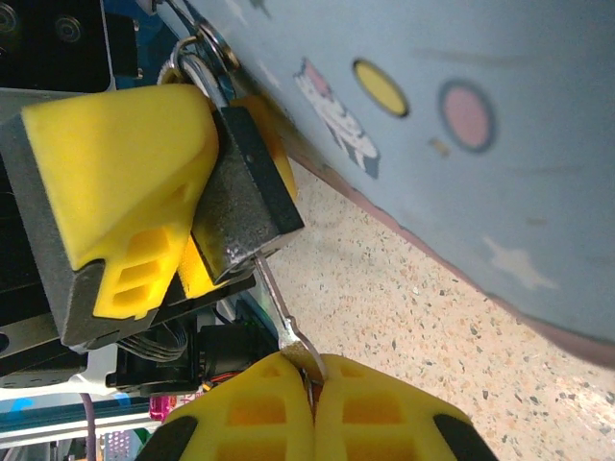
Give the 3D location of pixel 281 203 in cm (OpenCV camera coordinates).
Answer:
(-0.5, -0.6, 7.4)

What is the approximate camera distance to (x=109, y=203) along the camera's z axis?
0.070 metres

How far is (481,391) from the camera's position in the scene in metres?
0.151

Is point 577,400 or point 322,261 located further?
point 322,261

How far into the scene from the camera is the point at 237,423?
0.217 feet

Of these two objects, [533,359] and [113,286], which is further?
[533,359]

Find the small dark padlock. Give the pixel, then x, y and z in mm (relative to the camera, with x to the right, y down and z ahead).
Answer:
[245,197], at (-12, -7, 74)

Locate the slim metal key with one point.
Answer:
(281, 307)

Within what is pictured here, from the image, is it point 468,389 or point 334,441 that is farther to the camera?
point 468,389

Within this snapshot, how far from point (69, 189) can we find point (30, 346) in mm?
72

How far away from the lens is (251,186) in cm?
7.3

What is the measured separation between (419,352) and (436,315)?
24 millimetres

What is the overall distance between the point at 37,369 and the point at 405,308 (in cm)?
15.9

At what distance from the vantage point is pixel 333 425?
0.197 feet

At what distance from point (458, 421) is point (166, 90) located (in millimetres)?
79

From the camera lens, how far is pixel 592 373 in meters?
0.113

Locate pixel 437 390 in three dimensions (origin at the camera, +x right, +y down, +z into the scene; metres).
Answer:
(0.060, 0.073, 0.174)

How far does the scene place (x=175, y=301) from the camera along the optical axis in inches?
4.87

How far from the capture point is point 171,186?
7.2 cm
